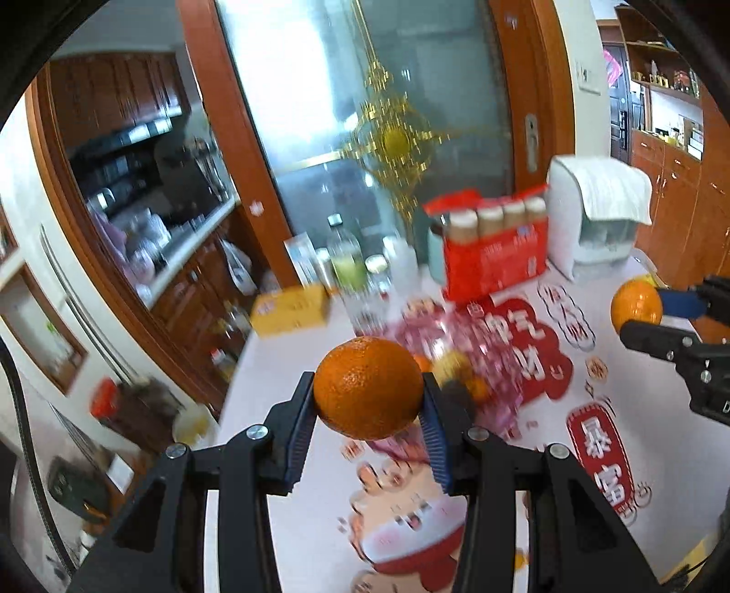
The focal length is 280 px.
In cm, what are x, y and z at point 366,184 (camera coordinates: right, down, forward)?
(0.8, -30.2, 63.0)

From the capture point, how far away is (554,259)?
0.588m

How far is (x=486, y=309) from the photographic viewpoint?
56.6cm

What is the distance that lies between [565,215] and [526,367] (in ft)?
1.167

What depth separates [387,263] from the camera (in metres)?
0.655

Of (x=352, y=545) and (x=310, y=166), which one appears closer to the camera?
(x=352, y=545)

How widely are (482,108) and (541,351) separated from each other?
55.3 centimetres

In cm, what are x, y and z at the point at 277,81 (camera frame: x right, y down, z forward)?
(-19.1, -51.0, 45.1)

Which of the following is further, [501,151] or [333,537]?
[501,151]

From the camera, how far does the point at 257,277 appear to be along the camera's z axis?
1.985 meters

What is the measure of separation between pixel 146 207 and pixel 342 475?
2.167m

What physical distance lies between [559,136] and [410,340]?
63.4cm

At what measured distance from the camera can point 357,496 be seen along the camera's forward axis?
0.349 m

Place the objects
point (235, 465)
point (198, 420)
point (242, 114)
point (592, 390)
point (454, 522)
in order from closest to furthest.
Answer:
1. point (235, 465)
2. point (454, 522)
3. point (592, 390)
4. point (242, 114)
5. point (198, 420)

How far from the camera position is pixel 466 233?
49.3 centimetres

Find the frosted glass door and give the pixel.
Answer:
(360, 92)

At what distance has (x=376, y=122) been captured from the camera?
0.527m

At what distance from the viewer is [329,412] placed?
100 mm
